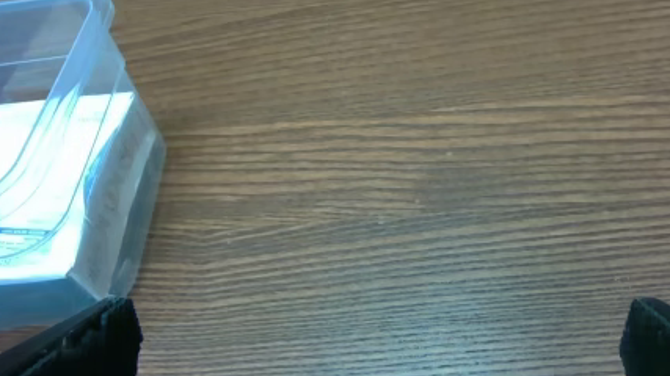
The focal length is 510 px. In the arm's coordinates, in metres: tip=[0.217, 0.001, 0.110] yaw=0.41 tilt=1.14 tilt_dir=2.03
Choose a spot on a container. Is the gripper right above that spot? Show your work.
Container: pixel (21, 148)
Going straight down, the gripper lands: below the picture
Error right in the picture ≈ -0.186 m
Error up in the picture ≈ 0.123 m
Picture right, in the arm's axes = (cos(yaw), sin(yaw)) = (cos(0.41), sin(0.41)) = (0.917, 0.399)
Picture up, in the arm's axes = (-sin(yaw), cos(yaw)) = (-0.399, 0.917)
Move = error right × picture right + error up × picture up = -0.186 × (0.917, 0.399) + 0.123 × (-0.399, 0.917) = (-0.220, 0.039) m
Goal = tip + move = (0.217, 0.001) + (-0.220, 0.039) = (-0.003, 0.040) m
Distance to move = √((-0.220)² + 0.039²) = 0.223 m
Lined up (within 0.02 m)? 0.223 ≥ 0.02, so no
